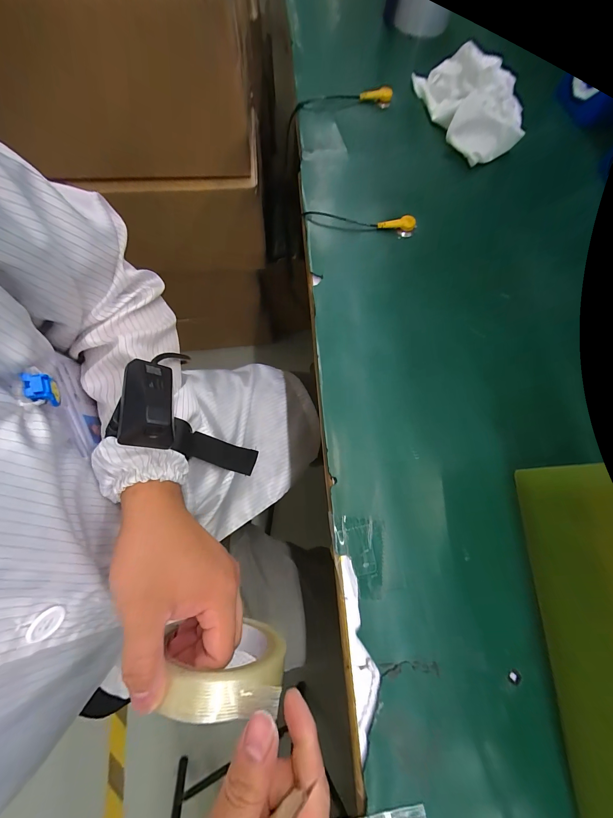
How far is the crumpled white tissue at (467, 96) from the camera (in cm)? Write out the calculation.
Opposite edges: (446, 58), (504, 154)
Real size ≈ 13.2 cm
Size in the image = √((504 − 446)² + (154 − 58)²) = 112 px
Focal length ≈ 300 px
Depth = focal length × real size ÷ size in the image = 300 × 13.2 ÷ 112 = 35.4 cm
